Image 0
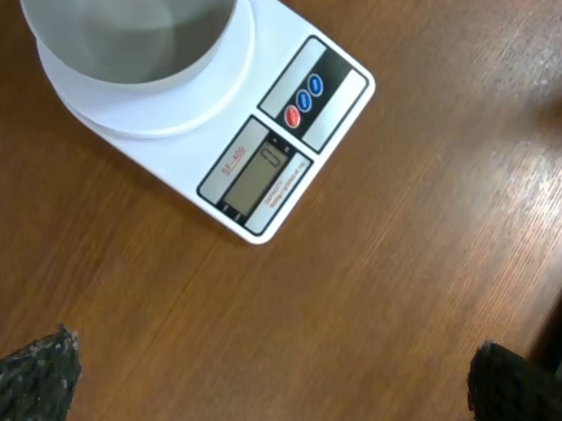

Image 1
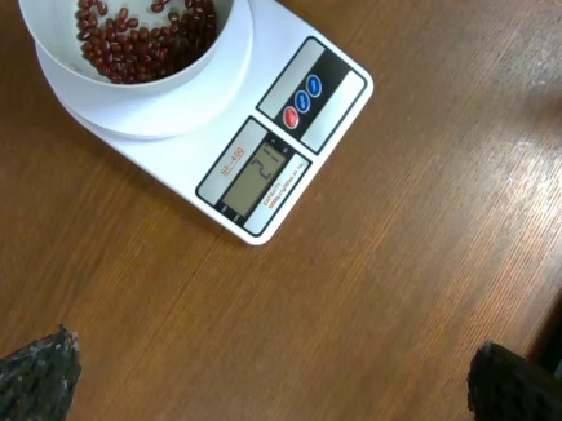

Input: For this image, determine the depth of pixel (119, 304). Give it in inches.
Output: roughly 11.9 in
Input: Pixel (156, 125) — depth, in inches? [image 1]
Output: roughly 10.8 in
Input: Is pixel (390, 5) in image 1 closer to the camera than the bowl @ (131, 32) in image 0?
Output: no
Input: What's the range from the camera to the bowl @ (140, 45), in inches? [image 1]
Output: roughly 10.6 in
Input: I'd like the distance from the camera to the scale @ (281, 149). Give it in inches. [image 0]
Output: roughly 11.8 in
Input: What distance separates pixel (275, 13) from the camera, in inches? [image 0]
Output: roughly 11.8 in
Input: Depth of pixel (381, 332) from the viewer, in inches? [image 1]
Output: roughly 12.4 in
